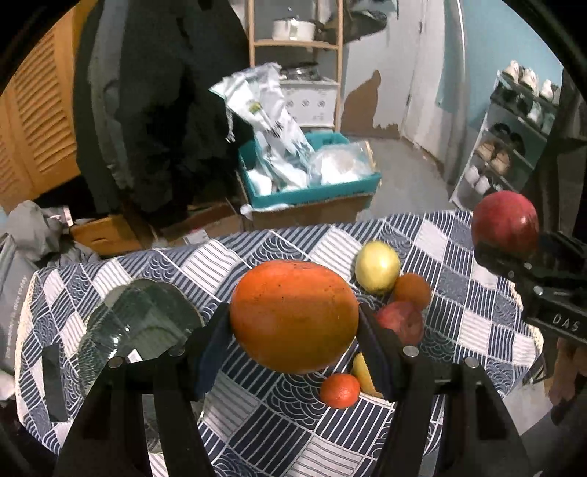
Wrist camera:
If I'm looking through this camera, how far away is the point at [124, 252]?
about 0.742 m
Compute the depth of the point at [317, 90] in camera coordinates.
about 0.588 m
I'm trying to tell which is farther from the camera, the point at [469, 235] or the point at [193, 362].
the point at [469, 235]
